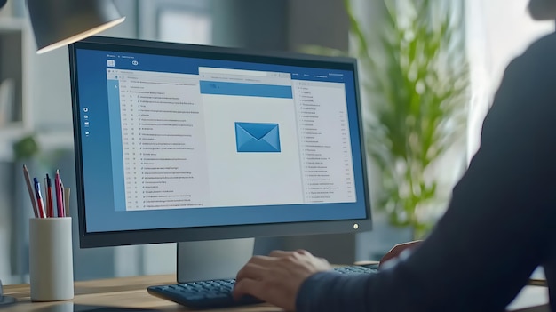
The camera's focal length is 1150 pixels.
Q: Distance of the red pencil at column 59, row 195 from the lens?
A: 5.4 ft.
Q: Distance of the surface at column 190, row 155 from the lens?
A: 5.7 ft.
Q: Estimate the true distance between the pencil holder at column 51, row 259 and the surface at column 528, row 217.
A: 2.2 ft.
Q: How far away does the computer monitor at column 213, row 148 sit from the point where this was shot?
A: 5.8 ft.
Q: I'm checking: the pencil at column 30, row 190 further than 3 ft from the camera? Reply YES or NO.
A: YES.
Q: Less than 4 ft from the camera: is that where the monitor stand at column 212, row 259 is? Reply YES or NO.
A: NO.
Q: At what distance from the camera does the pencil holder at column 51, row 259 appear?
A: 5.3 ft.
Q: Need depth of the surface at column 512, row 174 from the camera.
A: 4.3 ft.
